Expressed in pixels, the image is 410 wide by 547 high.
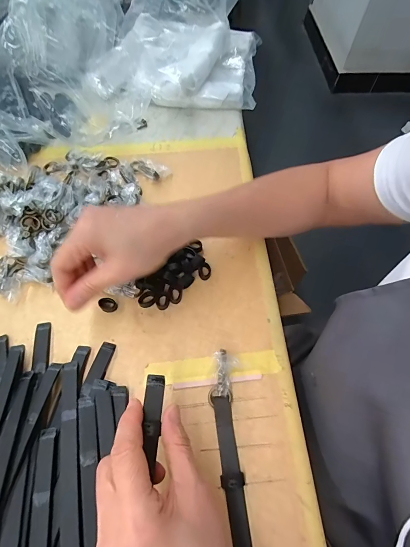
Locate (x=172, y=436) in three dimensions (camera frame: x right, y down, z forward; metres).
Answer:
(-0.025, 0.122, 0.232)

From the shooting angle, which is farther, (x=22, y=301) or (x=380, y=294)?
(x=22, y=301)

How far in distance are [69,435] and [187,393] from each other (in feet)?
0.38

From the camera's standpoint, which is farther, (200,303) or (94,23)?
(94,23)

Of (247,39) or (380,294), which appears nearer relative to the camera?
(380,294)

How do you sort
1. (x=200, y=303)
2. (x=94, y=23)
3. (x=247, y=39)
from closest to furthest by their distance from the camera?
(x=200, y=303) → (x=94, y=23) → (x=247, y=39)

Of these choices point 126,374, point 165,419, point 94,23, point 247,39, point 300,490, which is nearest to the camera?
point 165,419

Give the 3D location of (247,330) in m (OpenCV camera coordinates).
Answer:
(0.048, 0.063, 0.344)

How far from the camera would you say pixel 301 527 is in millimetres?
259

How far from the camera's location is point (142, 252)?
28.2 centimetres

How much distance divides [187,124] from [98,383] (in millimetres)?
428

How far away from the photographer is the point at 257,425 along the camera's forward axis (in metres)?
0.30

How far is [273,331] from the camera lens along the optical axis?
34.3 centimetres

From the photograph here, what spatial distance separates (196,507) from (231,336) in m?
0.16

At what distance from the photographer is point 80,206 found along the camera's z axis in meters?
0.39

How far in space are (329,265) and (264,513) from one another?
0.73 metres

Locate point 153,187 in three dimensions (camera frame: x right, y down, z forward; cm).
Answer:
(-7.6, -12.7, 45.5)

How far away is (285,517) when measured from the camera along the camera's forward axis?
26.3 centimetres

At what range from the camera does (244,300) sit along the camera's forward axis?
362 mm

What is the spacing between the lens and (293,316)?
911mm

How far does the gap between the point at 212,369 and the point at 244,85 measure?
0.47m

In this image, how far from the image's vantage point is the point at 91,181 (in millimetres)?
431

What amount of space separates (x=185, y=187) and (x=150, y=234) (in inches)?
8.11
